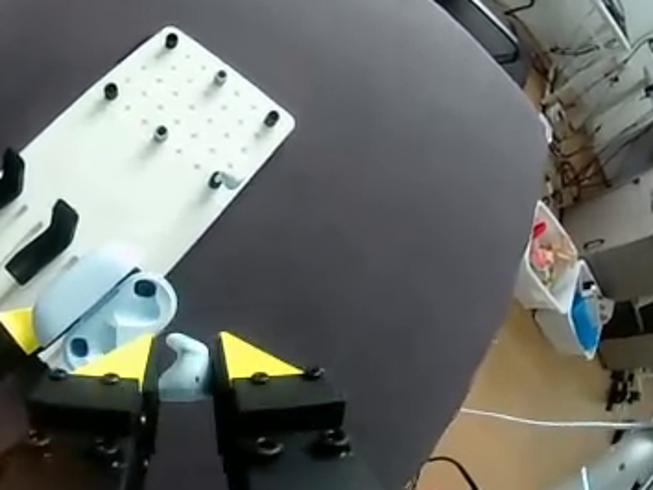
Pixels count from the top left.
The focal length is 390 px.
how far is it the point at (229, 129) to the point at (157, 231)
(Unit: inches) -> 4.3
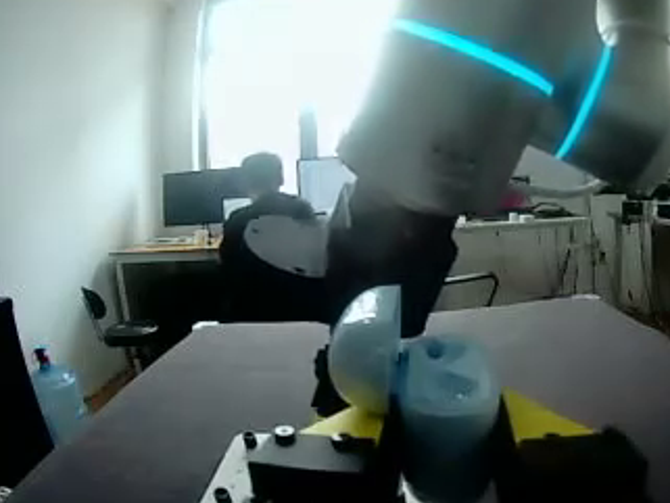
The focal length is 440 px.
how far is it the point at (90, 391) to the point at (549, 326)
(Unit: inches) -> 96.5
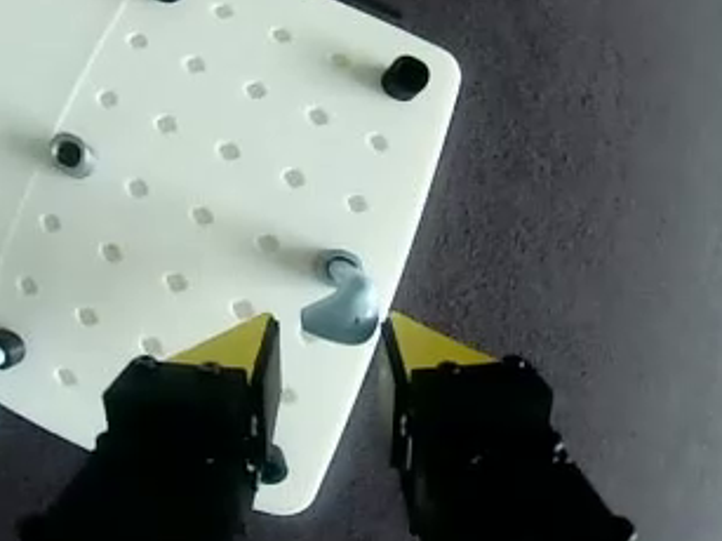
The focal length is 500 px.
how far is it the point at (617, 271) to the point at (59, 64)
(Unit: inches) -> 8.4
